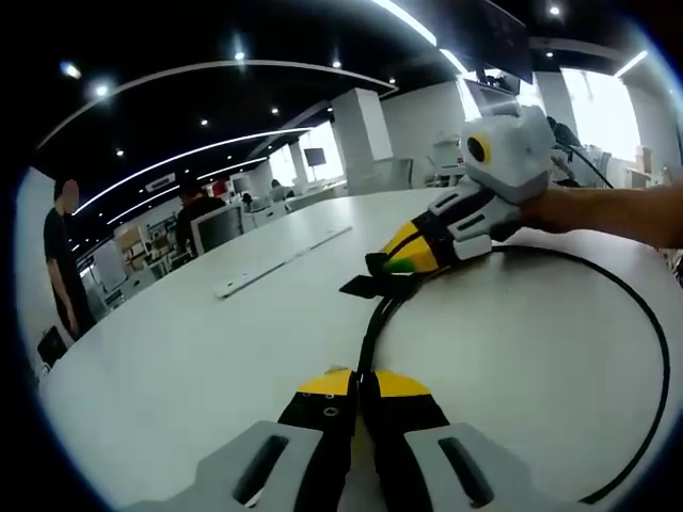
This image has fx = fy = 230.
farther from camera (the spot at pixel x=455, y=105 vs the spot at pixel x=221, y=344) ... The spot at pixel x=455, y=105
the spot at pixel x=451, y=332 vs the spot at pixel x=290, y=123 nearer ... The spot at pixel x=451, y=332
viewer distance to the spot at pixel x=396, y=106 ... 418 centimetres
